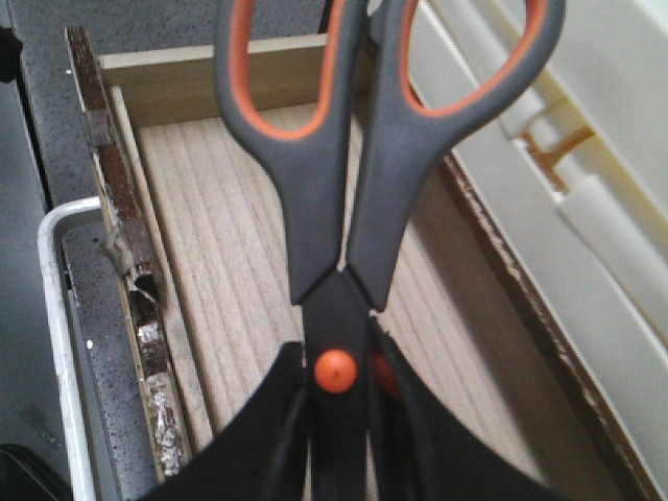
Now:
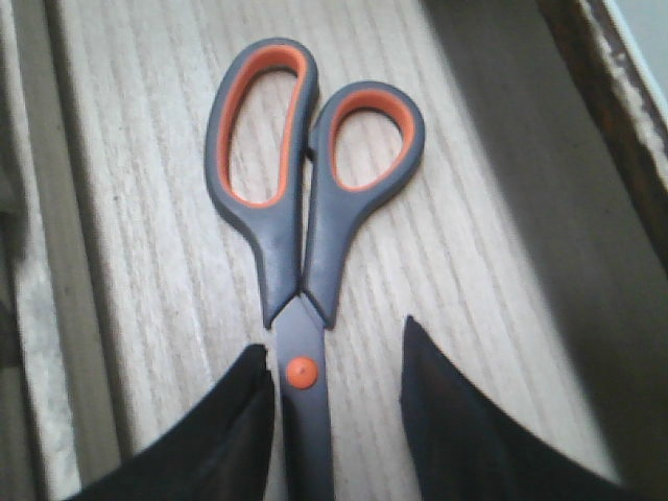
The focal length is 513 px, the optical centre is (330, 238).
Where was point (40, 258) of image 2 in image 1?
[176, 306]
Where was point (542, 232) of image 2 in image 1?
[461, 280]
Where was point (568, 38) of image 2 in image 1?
[447, 171]
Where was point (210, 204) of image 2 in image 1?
[249, 276]
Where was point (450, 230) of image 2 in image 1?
[402, 282]
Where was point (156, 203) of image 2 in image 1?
[215, 277]
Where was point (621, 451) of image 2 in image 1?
[526, 417]
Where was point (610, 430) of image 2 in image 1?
[517, 404]
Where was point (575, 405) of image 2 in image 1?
[493, 389]
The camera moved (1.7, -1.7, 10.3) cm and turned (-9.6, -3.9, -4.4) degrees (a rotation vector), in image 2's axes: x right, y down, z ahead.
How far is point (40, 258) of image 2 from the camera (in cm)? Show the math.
Same point in image 1: (176, 306)
Lens distortion: small
With the camera's turn undone = (176, 306) rotated by (9.6, 3.9, 4.4) degrees = (213, 209)
Shift in x = 213 - 40 = 173 px
Pixels from centre = 213 - 330 = -117 px
Depth = (focal length · move right - pixels from centre · move ahead) / shift = (513 · 1.7 - (-117) · 10.3) / 173 = (872.1 - (-1205.1)) / 173 = 2077.2 / 173 = 12.0 cm
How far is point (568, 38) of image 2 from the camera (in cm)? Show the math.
Same point in image 1: (447, 171)
Lens distortion: small
With the camera's turn undone = (447, 171) rotated by (9.6, 3.9, 4.4) degrees = (498, 90)
Shift in x = 498 - 568 = -70 px
Pixels from centre = 498 - 330 = 168 px
Depth = (focal length · move right - pixels from centre · move ahead) / shift = (513 · 1.7 - 168 · 10.3) / (-70) = (872.1 - 1730.4) / (-70) = -858.3 / (-70) = 12.3 cm
